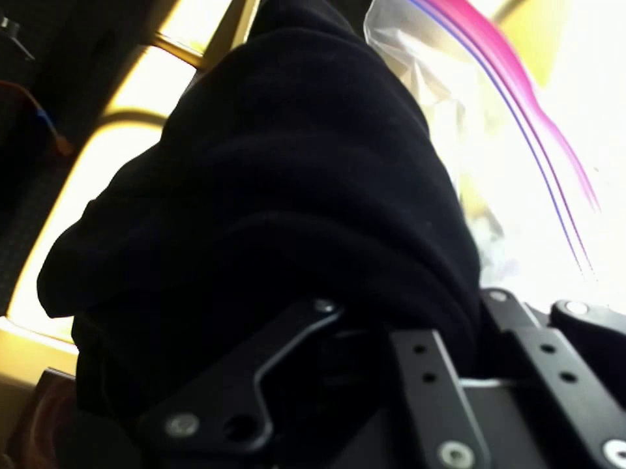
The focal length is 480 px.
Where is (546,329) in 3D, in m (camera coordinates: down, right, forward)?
(0.021, 0.052, 0.104)

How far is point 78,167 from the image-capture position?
908 millimetres

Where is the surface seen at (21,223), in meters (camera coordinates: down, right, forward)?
(-0.028, -0.715, 1.224)

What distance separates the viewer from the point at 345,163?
133mm

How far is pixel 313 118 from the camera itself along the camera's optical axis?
0.14 meters

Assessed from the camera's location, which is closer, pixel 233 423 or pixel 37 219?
pixel 233 423

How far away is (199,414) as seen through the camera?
0.09 metres

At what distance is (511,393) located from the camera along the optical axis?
0.09 meters

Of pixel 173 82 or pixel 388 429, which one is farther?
pixel 173 82

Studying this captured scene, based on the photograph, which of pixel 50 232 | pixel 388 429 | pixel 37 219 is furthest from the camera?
pixel 37 219

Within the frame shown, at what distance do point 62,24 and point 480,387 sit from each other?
1.46m

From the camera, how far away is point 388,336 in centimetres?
10.3

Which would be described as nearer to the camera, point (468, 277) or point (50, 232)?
point (468, 277)

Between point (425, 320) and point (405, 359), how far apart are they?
0.071 ft

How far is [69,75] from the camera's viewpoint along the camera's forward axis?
4.093ft

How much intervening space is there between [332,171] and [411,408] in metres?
0.07

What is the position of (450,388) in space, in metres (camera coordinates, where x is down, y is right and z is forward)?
(0.028, 0.025, 0.085)

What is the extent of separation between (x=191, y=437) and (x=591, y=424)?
0.216 feet

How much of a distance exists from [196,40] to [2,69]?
23.41 inches

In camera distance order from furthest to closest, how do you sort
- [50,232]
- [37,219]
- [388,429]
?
[37,219], [50,232], [388,429]

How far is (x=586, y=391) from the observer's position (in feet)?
0.27

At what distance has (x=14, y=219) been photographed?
1220mm

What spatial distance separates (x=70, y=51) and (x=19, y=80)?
0.14 meters
